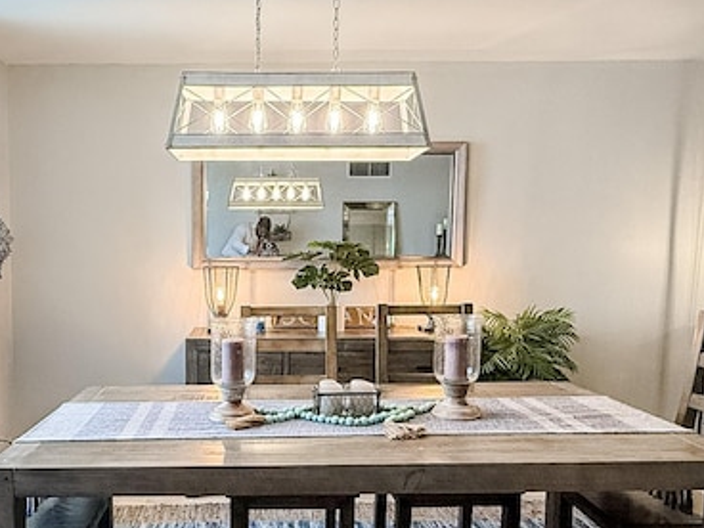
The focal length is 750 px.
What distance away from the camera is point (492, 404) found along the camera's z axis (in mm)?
2346

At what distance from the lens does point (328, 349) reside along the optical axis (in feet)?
9.01

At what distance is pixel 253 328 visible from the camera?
2.11 meters

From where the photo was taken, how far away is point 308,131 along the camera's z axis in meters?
2.28

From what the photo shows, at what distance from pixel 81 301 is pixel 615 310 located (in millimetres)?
3059

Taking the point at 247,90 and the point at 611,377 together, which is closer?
the point at 247,90

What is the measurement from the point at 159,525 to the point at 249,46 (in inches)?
95.5

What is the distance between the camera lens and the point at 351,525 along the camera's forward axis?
2404mm

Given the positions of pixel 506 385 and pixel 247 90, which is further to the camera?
pixel 506 385

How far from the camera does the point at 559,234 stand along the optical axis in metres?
4.36

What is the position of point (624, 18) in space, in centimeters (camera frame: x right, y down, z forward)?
(121, -109, 352)

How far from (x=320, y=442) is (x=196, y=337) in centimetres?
205

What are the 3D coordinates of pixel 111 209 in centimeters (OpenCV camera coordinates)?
(-136, -30, 421)

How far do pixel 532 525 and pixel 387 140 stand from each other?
197cm

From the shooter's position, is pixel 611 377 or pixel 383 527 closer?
pixel 383 527

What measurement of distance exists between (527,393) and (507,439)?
0.70m

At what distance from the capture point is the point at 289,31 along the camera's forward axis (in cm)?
374

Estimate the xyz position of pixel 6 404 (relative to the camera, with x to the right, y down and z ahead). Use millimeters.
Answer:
(-1953, 793, 4089)

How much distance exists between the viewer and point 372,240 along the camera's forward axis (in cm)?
423

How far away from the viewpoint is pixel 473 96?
14.1ft

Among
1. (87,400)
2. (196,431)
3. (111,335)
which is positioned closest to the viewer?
(196,431)

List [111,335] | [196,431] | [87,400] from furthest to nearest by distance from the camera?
[111,335] > [87,400] > [196,431]

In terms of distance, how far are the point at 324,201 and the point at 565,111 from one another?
144 centimetres
